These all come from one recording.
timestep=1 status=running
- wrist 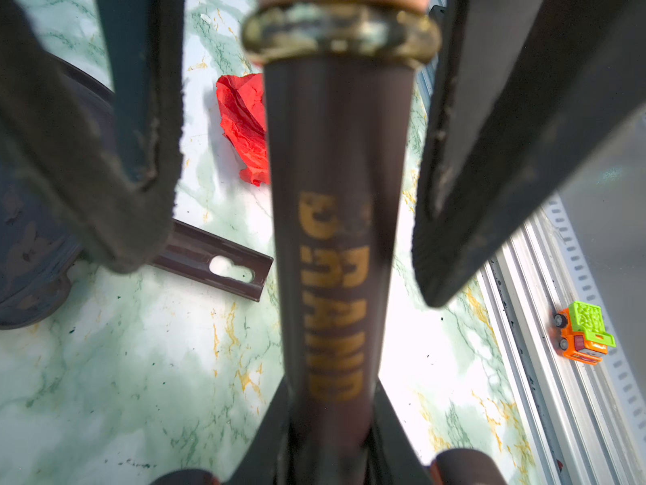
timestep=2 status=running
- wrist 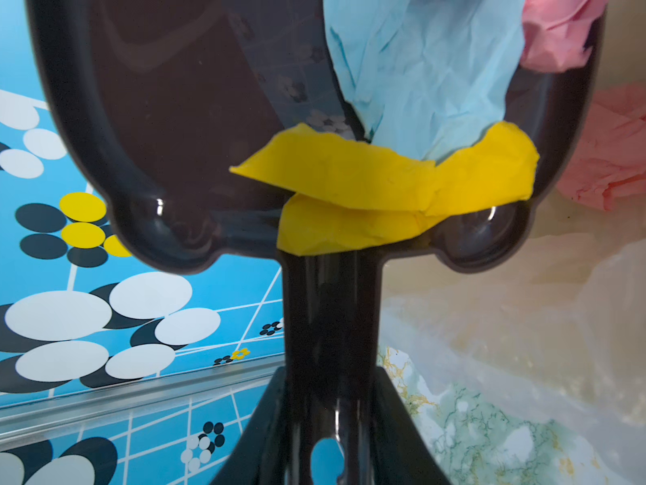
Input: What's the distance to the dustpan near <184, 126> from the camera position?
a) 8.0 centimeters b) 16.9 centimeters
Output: a)
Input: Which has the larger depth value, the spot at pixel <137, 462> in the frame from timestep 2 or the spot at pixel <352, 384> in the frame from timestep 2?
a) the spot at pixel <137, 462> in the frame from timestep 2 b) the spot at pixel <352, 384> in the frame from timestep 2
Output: a)
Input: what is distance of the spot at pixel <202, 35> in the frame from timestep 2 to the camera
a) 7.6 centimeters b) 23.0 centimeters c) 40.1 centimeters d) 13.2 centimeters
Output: a)
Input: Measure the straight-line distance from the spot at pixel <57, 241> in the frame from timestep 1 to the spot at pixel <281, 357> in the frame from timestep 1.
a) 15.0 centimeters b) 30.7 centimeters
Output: a)
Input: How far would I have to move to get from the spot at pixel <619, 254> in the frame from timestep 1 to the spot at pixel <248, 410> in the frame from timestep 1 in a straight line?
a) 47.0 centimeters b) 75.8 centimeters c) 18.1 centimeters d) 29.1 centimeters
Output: a)
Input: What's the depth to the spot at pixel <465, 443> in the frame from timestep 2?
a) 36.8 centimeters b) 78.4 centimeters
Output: a)
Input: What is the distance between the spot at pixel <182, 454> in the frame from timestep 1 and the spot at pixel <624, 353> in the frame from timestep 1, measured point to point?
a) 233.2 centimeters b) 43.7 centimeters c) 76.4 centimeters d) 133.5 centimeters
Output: b)
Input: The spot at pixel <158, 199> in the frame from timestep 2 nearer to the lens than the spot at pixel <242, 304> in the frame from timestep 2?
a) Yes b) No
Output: a)
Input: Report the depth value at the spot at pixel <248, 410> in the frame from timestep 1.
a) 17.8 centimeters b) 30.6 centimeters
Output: a)
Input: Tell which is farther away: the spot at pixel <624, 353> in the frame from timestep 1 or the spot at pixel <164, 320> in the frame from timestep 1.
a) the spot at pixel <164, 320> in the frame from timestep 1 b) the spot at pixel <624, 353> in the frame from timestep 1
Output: b)
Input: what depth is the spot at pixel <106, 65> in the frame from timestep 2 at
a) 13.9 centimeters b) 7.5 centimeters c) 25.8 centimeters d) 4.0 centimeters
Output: b)
